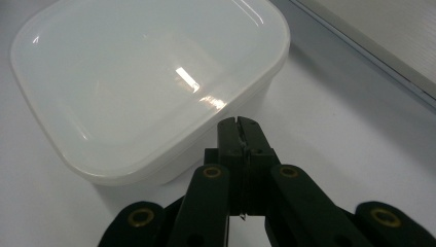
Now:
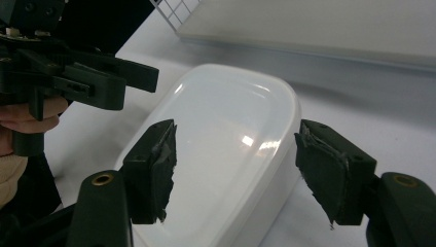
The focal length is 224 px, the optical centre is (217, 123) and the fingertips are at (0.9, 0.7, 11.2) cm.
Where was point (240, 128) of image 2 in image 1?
[203, 55]
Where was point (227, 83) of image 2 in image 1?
out of view
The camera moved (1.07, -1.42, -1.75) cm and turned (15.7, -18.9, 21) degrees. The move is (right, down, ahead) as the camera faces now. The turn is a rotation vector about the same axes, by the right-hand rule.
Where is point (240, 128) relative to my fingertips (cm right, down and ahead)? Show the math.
In image 1: (203, 55)
Lens distortion: small
With the camera's turn undone = (203, 55) rotated by (-15.7, 18.9, -21) degrees = (264, 113)
Parallax in x = 264 − 240 = 24 px
Pixels from centre = 264 − 217 = 47 px
Depth = (focal length × move right − pixels from centre × move ahead) / parallax = (224 × 1.07 − 47 × (-1.75)) / 24 = (239.68 − (-82.25)) / 24 = 321.93 / 24 = 13.4 cm
Right of the camera = (x − centre x) × depth / focal length = (240 − 217) × 13.4 / 224 = 1.4 cm
Down from the camera = (y − centre y) × depth / focal length = (128 − 123) × 13.4 / 224 = 0.3 cm
Offset = (right, down, depth) − fingertips = (1.4, 0.3, 13.4) − (0.9, 0.7, 11.2) = (0.5, -0.4, 2.2) cm
Between the fingers? no
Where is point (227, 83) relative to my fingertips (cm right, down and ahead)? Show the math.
In image 1: out of view, so can't triangulate
Depth by eye ≈ 16.0 cm
Right of the camera = (x − centre x) × depth / focal length = (227 − 217) × 16.0 / 224 = 0.7 cm
Down from the camera = (y − centre y) × depth / focal length = (83 − 123) × 16.0 / 224 = -2.9 cm
Offset = (right, down, depth) − fingertips = (0.7, -2.9, 16.0) − (0.9, 0.7, 11.2) = (-0.2, -3.6, 4.8) cm
Between the fingers? no
